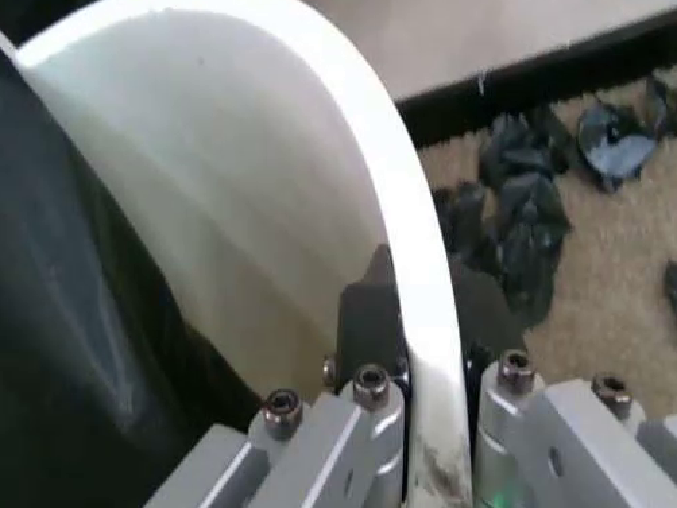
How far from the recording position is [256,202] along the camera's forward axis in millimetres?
195

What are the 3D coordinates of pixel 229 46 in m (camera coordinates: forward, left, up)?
(0.147, 0.036, 0.051)

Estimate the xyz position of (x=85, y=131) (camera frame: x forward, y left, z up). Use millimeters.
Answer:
(184, 104, 38)

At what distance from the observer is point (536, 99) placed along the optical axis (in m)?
0.419

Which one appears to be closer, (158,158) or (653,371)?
(158,158)

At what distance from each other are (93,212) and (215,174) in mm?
48

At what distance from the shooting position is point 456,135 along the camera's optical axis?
0.448m

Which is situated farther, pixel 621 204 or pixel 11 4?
pixel 621 204

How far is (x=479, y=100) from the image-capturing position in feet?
1.390

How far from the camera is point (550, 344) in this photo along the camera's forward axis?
348mm

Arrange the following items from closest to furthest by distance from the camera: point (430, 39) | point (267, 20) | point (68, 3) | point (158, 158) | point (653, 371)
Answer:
point (267, 20) → point (158, 158) → point (68, 3) → point (653, 371) → point (430, 39)

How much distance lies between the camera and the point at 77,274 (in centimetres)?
15.2

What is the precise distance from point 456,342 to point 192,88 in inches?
4.92

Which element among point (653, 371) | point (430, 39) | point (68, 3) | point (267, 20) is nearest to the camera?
point (267, 20)

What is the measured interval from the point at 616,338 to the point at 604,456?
32.7 cm

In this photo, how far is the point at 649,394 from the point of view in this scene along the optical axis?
31.1 centimetres

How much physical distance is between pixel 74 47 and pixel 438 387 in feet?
0.521

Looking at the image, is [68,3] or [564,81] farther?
[564,81]

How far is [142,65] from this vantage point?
0.546 ft

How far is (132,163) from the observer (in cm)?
19.3

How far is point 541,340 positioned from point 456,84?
7.64 inches

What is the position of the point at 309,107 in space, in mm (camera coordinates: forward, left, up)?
(137, 9, 34)

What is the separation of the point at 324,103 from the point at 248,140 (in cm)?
5.4
